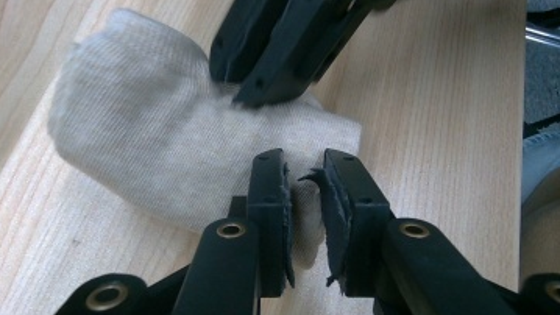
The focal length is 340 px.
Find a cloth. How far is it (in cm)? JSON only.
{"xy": [152, 131], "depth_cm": 8.4}
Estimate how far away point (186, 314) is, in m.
0.051
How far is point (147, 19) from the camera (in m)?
0.082
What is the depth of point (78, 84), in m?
0.075
